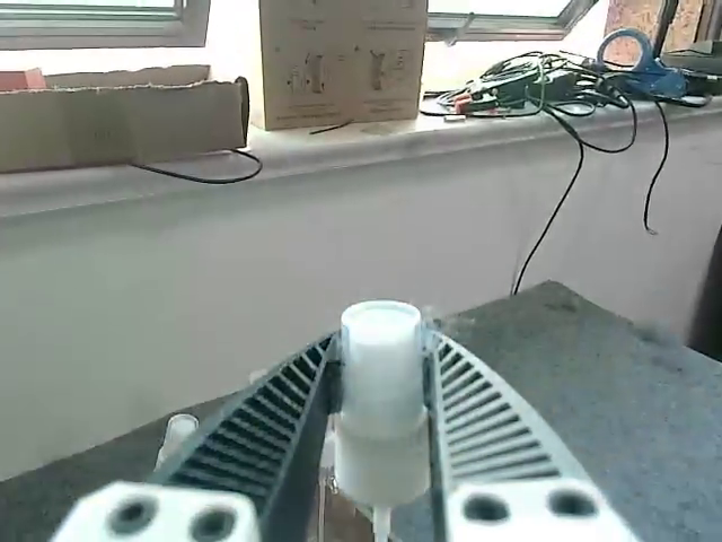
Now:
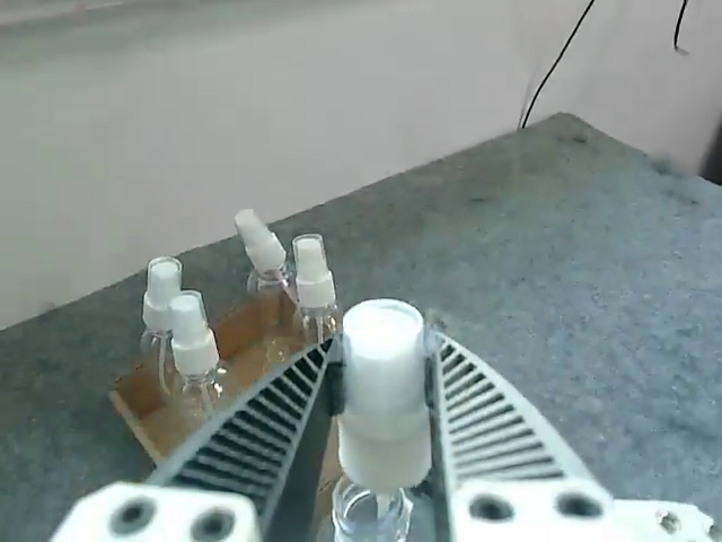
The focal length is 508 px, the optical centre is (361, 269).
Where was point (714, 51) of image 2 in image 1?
[686, 229]
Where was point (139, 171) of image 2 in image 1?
[160, 328]
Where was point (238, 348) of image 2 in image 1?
hidden
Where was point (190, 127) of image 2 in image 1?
[212, 290]
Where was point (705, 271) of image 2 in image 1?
[699, 440]
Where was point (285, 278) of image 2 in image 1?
hidden
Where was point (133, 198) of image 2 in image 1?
[151, 353]
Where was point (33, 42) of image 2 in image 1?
[88, 219]
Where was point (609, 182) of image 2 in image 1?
[599, 348]
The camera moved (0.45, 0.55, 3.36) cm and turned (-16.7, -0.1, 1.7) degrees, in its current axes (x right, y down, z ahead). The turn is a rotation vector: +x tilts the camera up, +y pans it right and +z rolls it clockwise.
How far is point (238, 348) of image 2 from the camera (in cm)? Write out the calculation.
In image 1: hidden, so can't triangulate
Depth ≈ 41.7 cm
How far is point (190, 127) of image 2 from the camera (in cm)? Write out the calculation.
In image 1: (212, 290)
Lens distortion: small
Corrected for the turn = (212, 290) rotated by (16.7, 0.1, -1.7) degrees = (207, 144)
Shift in x = 207 - 190 = 17 px
Pixels from centre = 207 - 361 = -154 px
Depth = (focal length × move right - pixels from centre × move ahead) / shift = (508 × 0.45 - (-154) × 3.36) / 17 = (228.6 - (-517.44)) / 17 = 746.04 / 17 = 43.9 cm
